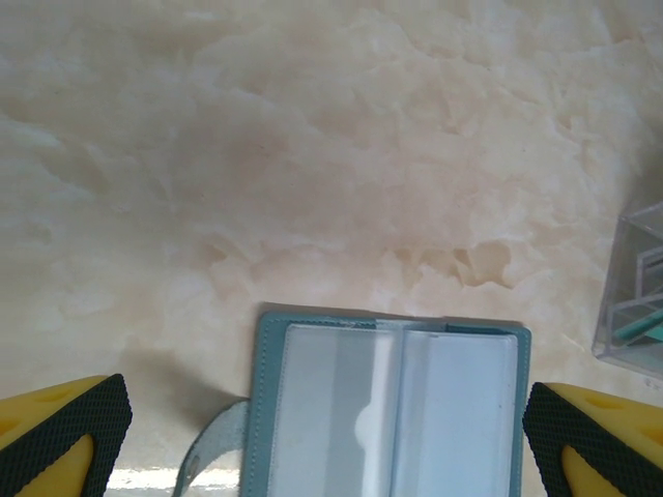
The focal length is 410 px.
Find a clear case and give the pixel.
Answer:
(632, 300)

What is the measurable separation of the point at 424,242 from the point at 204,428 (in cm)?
13.9

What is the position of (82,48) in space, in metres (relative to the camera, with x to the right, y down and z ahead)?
(-0.101, -0.085, 0.167)

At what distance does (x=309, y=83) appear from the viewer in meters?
0.20

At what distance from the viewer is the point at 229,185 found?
0.18 m

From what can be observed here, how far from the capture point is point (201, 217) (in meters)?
0.18

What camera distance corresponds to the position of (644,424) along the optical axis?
0.231 feet

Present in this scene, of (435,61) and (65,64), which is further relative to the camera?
(435,61)

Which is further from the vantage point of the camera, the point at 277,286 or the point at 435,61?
the point at 435,61

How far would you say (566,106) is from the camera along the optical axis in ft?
0.83

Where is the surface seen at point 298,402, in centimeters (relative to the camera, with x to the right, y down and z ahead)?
(-1.2, 6.8, 18.3)

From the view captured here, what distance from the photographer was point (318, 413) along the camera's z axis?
0.610ft

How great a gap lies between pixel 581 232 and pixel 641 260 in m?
0.04

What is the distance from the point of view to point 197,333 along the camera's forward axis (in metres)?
0.18

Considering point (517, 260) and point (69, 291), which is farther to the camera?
point (517, 260)

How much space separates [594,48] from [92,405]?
0.33 m

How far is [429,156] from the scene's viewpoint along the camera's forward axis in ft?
0.72

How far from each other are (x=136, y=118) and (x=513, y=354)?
0.23 metres
